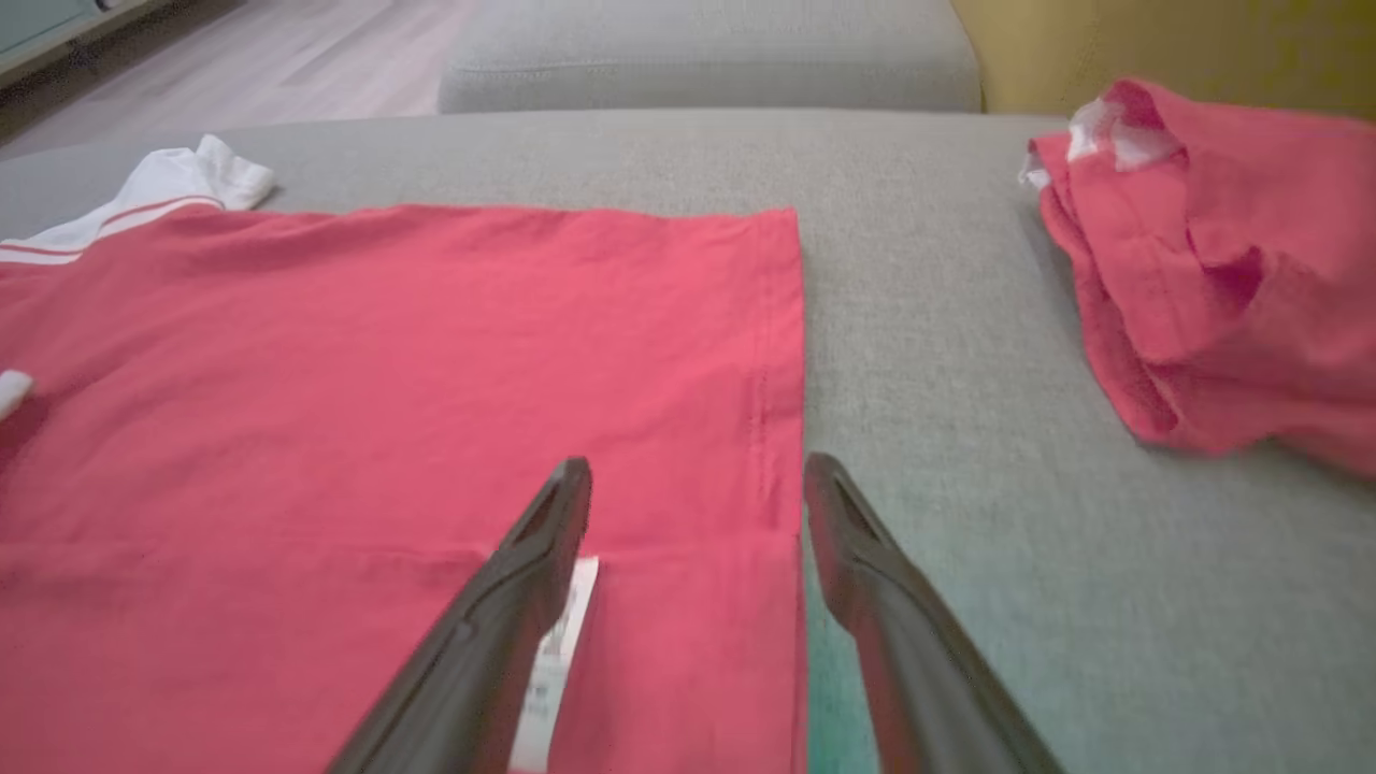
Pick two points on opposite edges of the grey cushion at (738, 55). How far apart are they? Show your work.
Physical size ≈ 51.5 cm
Endpoints: (449, 56), (973, 55)
Size in the image = √((973 − 449)² + (56 − 55)²) = 524 px
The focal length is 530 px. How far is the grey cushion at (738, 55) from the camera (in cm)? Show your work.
Depth = focal length × physical size / size in the image = 530 × 51.5 / 524 = 52.1 cm
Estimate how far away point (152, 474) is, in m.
0.166
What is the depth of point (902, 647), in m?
0.065
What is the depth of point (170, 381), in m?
0.194
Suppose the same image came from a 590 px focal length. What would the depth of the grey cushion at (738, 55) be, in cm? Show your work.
Depth = focal length × physical size / size in the image = 590 × 51.5 / 524 = 58.0 cm
